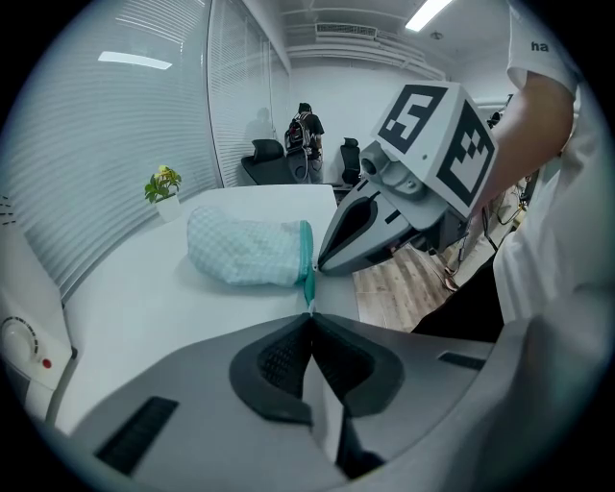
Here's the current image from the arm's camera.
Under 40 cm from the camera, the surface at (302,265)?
yes
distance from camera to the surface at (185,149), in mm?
440 mm
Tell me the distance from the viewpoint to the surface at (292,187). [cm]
52.3 cm
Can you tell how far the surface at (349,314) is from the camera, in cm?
13.5 cm
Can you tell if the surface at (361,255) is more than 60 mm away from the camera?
yes
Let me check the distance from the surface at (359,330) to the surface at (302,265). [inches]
4.0 in
